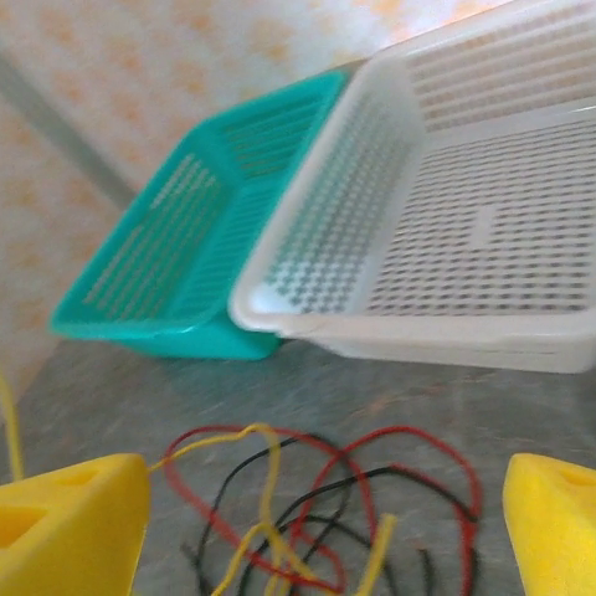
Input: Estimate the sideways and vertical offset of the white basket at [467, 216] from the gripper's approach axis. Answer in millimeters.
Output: Move 127 millimeters to the right and 55 millimeters down.
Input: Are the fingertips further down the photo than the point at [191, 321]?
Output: Yes.
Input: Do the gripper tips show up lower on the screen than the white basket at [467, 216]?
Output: Yes.
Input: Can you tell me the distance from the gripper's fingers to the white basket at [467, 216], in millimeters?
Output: My estimate: 378 millimeters.
